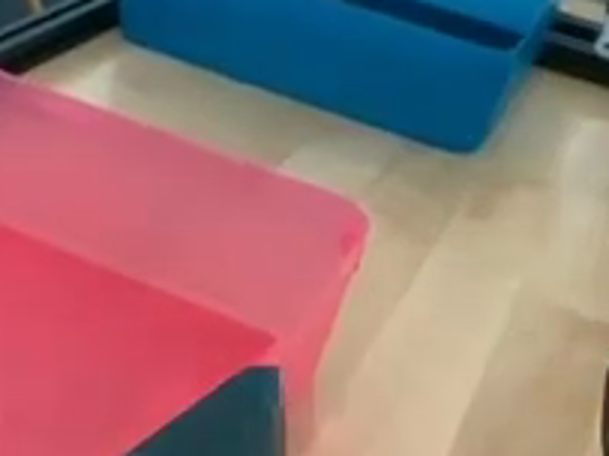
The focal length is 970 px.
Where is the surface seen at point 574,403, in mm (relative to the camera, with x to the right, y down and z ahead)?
(110, 71, 389)

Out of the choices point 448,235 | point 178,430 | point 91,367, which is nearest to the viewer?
point 178,430

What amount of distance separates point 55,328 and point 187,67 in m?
0.26

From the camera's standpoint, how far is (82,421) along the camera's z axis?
343 mm

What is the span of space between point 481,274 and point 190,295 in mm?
140

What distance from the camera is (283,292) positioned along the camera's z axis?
39.2 cm

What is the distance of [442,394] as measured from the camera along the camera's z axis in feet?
1.26

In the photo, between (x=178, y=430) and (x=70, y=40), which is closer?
(x=178, y=430)

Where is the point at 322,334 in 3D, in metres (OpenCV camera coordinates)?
(0.007, 0.039, 0.352)

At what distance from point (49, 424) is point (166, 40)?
31.9 cm

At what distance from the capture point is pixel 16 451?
1.073ft

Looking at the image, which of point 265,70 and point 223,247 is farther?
point 265,70

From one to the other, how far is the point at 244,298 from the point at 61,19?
26.7 cm

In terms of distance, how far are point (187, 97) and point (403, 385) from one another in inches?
9.94

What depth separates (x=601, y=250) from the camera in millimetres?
493

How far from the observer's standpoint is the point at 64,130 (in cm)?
40.3

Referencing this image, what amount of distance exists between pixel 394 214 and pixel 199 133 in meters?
0.12

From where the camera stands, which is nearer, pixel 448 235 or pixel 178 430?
pixel 178 430

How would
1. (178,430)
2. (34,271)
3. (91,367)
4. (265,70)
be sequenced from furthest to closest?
1. (265,70)
2. (34,271)
3. (91,367)
4. (178,430)

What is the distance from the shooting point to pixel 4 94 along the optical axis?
1.343 feet

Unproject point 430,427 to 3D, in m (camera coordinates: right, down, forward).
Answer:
(0.048, 0.076, 0.365)

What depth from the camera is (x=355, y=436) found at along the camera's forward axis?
35.6cm

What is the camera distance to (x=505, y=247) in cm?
48.3
